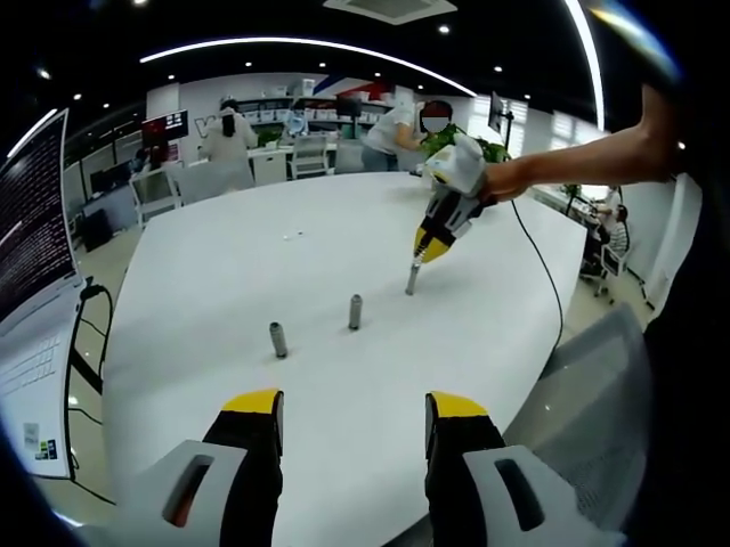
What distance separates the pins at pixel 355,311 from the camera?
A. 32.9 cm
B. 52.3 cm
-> A.
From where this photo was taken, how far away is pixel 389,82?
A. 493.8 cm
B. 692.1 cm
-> A.
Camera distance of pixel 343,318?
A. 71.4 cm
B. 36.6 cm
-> B.
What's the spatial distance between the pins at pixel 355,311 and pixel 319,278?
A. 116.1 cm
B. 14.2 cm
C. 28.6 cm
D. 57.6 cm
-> B.
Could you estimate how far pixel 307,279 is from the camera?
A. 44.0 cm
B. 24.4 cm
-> A.
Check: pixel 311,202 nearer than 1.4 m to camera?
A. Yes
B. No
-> A.
